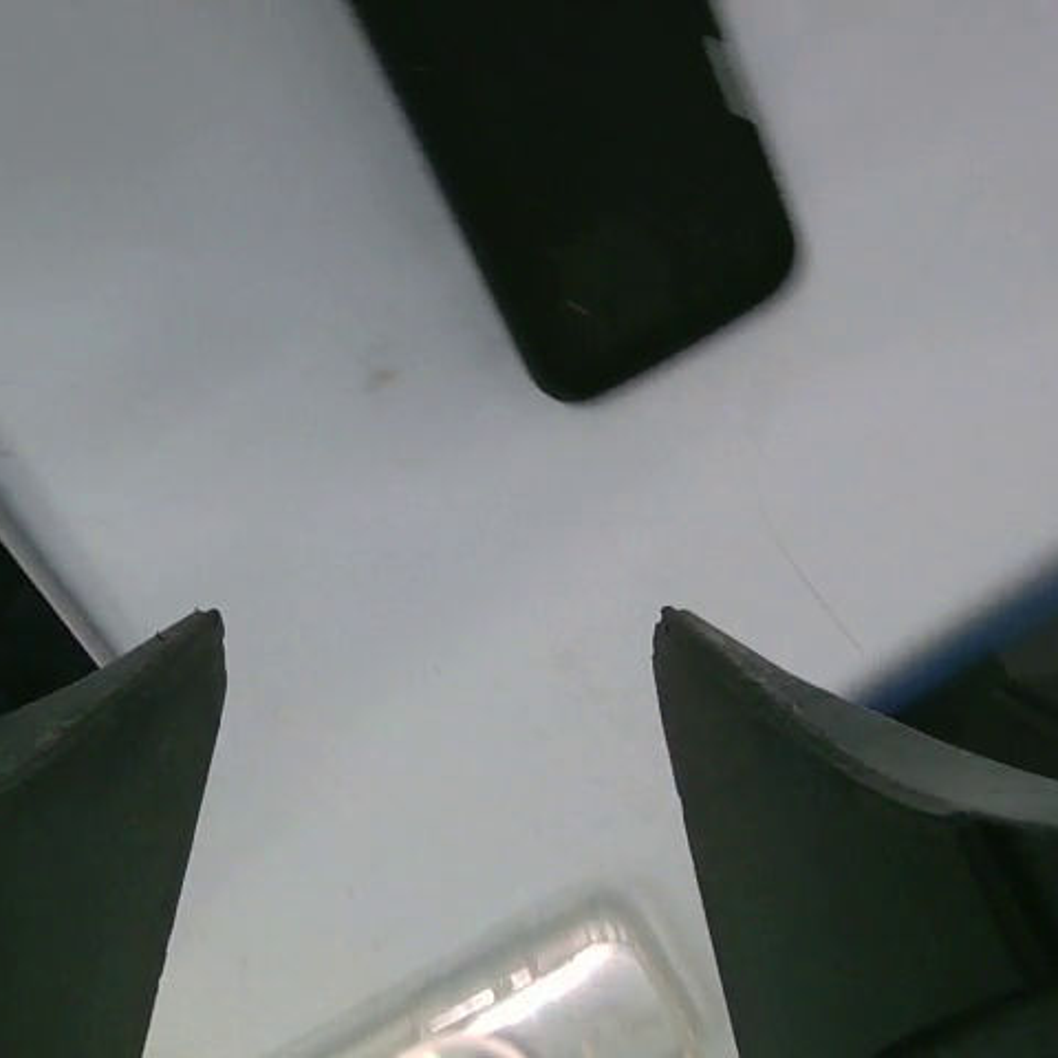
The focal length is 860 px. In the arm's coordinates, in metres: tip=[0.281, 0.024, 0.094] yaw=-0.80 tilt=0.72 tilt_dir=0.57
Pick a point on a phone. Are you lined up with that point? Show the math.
Phone: pixel (589, 137)
Where the gripper would land if lowered straight down: (389, 553)
Gap right in the picture ≈ 0.047 m
Gap up in the picture ≈ 0.100 m
Picture right, in the arm's axes = (cos(yaw), sin(yaw)) = (cos(-0.80), sin(-0.80)) = (0.697, -0.717)
Picture up, in the arm's axes = (-sin(yaw), cos(yaw)) = (0.717, 0.697)
Move = gap right · picture right + gap up · picture up = 0.047 · (0.697, -0.717) + 0.100 · (0.717, 0.697) = (0.104, 0.036) m
New position = tip + move = (0.281, 0.024) + (0.104, 0.036) = (0.385, 0.060) m
Distance to move = √(0.104² + 0.036²) = 0.110 m
Lined up (within 0.02 m)? 0.110 ≥ 0.02, so no
